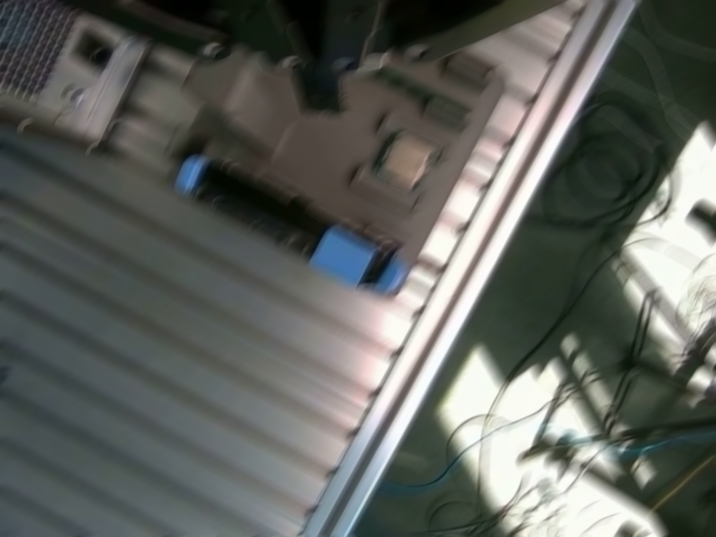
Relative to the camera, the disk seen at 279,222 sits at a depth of 22.1 cm.
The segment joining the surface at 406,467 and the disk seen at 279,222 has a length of 118.4 cm.
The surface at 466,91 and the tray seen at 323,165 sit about 13.1 cm from each other.
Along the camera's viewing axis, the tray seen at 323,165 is 36.5 cm out.
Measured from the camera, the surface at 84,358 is 38.9 cm away.
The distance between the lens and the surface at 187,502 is 39.1 cm.
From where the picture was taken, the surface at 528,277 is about 120.1 cm away.
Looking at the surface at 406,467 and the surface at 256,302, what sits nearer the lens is the surface at 256,302.
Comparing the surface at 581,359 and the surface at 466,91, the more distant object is the surface at 581,359.
